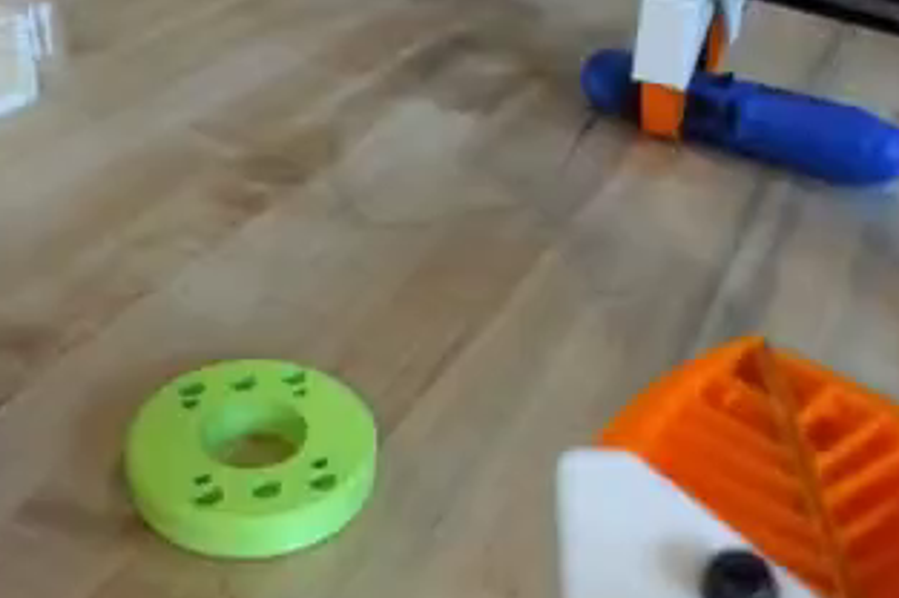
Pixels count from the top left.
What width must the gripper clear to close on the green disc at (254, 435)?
Best guess: 88 millimetres.
